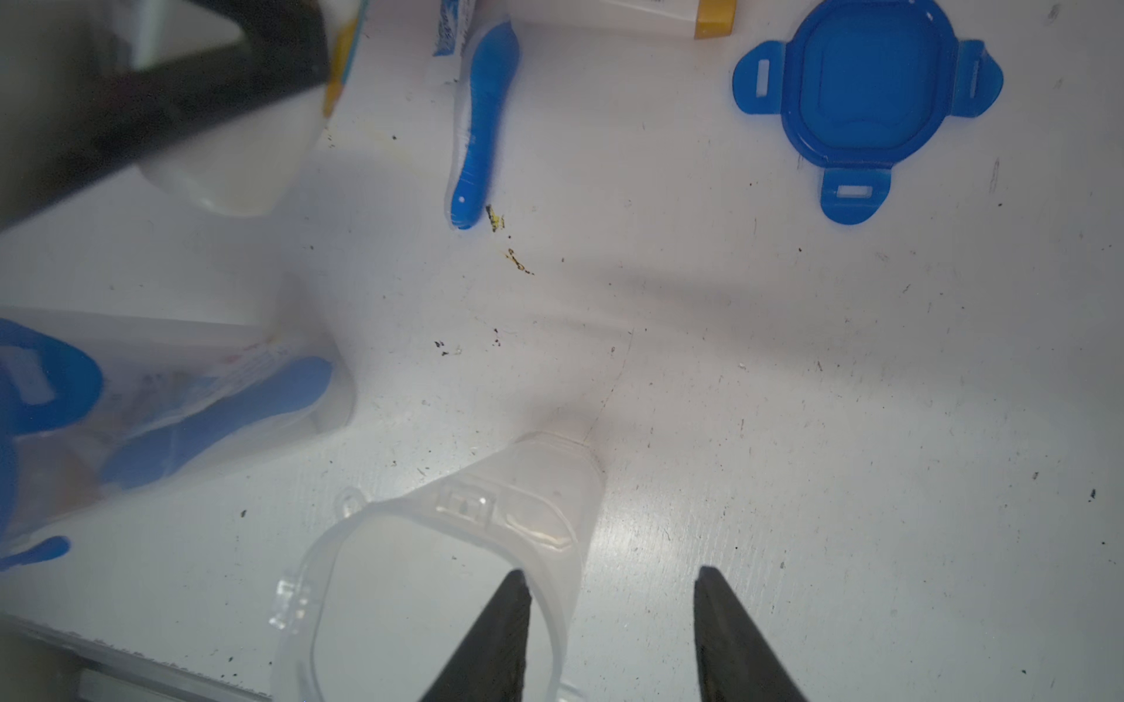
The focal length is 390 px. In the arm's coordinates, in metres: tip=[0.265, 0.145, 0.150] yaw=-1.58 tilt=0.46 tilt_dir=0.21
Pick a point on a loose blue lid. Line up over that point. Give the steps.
Loose blue lid: at (864, 92)
Where the gripper would land: (620, 459)
Gap right in the picture ≈ 0.119 m
Gap up in the picture ≈ 0.180 m
Picture right, in the arm's axes = (cos(yaw), sin(yaw)) = (cos(-1.58), sin(-1.58)) = (-0.009, -1.000)
Picture up, in the arm's axes = (-sin(yaw), cos(yaw)) = (1.000, -0.009)
Move = gap right × picture right + gap up × picture up = 0.119 × (-0.009, -1.000) + 0.180 × (1.000, -0.009) = (0.179, -0.121) m
Target = tip + move = (0.265, 0.145) + (0.179, -0.121) = (0.444, 0.024) m
Length of the move = √(0.179² + (-0.121)²) = 0.216 m
Already lined up (within 0.02 m)? 0.216 ≥ 0.02, so no
